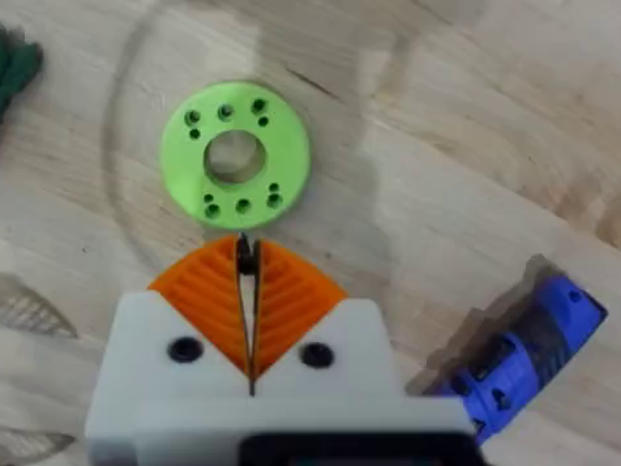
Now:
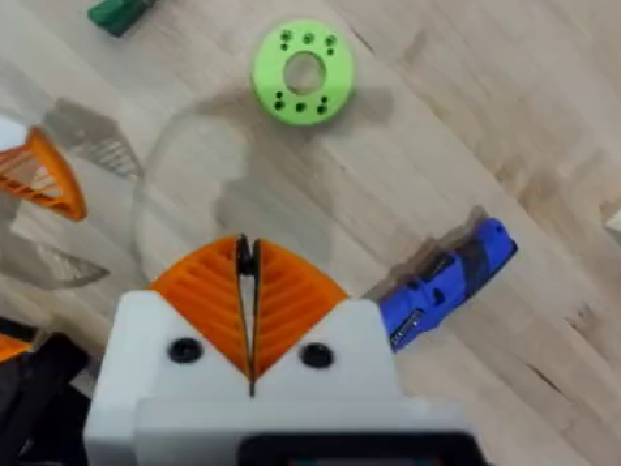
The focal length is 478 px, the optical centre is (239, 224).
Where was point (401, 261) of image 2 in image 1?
[439, 346]
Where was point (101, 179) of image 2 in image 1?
[24, 343]
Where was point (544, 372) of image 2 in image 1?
out of view
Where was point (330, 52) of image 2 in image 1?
[264, 122]
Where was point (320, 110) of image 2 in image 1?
[272, 200]
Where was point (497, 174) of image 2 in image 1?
[557, 209]
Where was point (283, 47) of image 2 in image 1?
[194, 134]
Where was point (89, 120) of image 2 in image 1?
out of view
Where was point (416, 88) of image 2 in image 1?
[408, 125]
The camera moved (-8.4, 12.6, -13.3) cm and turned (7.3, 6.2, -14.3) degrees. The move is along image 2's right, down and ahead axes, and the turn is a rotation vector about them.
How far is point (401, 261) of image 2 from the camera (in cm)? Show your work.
Match in image 1: (439, 346)
Lens distortion: small
With the camera's turn undone = (439, 346) rotated by (-7.3, -6.2, 14.3) degrees = (345, 448)
Shift in y = 448 - 261 = 187 px
Pixels from centre = 448 - 224 = 224 px
Depth = (focal length × move down - pixels from centre × move ahead) / shift = (478 × 12.6 - 224 × (-13.3)) / 187 = (6022.8 - (-2979.2)) / 187 = 9002 / 187 = 48.1 cm
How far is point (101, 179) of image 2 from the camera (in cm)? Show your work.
Match in image 1: (24, 343)
Lens distortion: small
With the camera's turn undone = (24, 343) rotated by (-7.3, -6.2, 14.3) degrees = (-84, 349)
Shift in x = -84 - 101 = -185 px
Pixels from centre = -84 - 239 = -323 px
Depth = (focal length × move right - pixels from centre × move ahead) / shift = (478 × (-8.4) - (-323) × (-13.3)) / (-185) = (-4015.2 - 4295.9) / (-185) = -8311.1 / (-185) = 44.9 cm
